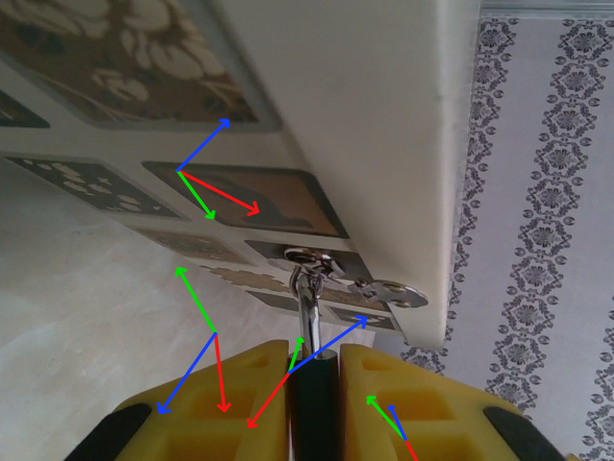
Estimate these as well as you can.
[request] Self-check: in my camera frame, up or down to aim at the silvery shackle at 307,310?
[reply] up
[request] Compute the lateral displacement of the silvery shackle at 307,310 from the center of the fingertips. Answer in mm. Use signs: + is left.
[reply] +2
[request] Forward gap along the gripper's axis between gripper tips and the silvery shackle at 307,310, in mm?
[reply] 5
